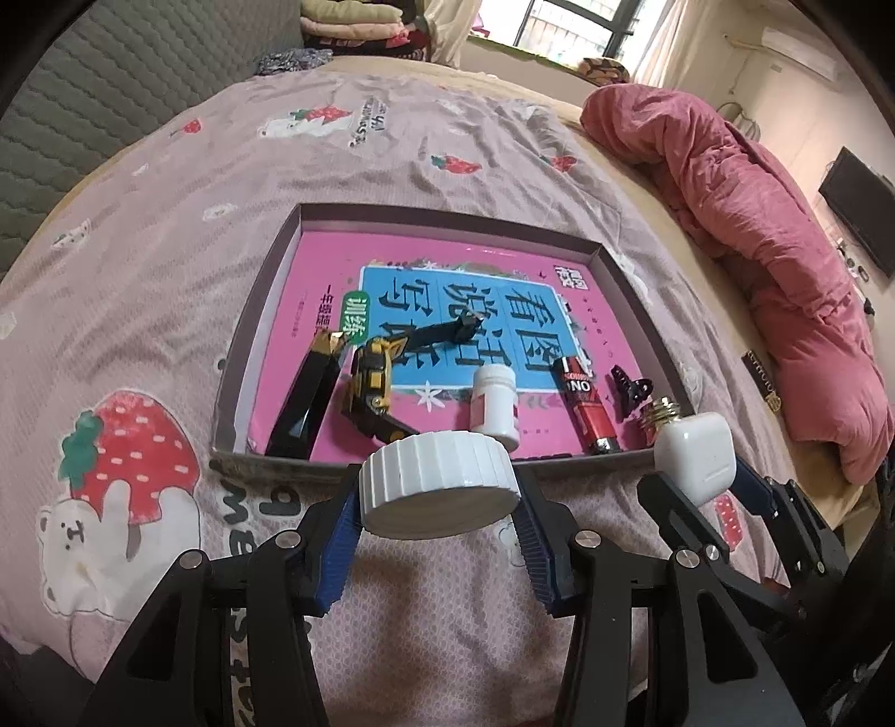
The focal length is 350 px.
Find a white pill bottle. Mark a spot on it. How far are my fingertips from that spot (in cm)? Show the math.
Where the fingertips would meet: pixel (441, 473), depth ≈ 13.1 cm
White pill bottle: pixel (495, 406), depth ≈ 17.9 cm
Ahead = object depth - fingertip depth = 17.9 - 13.1 = 4.8 cm
Right of the fingertips ≈ 2.8 cm
Down from the fingertips ≈ -2.3 cm
Distance = √(ahead² + right² + down²) = √(4.8² + 2.8² + (-2.3)²) = 6.0 cm
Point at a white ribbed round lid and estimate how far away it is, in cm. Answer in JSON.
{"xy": [437, 484], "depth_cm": 8.4}
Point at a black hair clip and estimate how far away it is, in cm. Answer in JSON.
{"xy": [630, 389], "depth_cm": 22.5}
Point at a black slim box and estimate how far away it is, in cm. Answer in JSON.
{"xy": [305, 400], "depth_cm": 16.4}
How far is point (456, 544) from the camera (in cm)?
17.5
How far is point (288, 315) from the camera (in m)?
0.218
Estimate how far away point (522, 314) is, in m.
0.265
